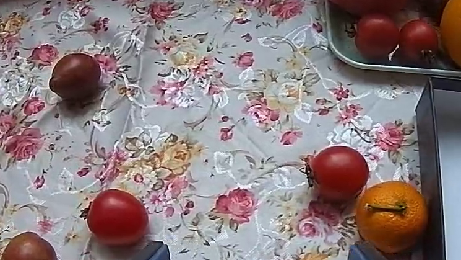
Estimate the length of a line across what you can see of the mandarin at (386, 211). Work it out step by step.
Real size ≈ 4.3 cm
Opposite edges: (361, 194), (421, 235)
Apparent size = √((421 - 361)² + (235 - 194)²) = 73 px
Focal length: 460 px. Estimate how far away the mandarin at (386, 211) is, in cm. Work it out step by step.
Distance = focal length · real size / apparent size = 460 · 4.3 / 73 = 27.1 cm
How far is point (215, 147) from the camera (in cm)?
31.0
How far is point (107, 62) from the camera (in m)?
0.349
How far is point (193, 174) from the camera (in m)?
0.300
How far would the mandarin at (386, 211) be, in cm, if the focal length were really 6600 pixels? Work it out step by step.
Distance = focal length · real size / apparent size = 6600 · 4.3 / 73 = 388.8 cm
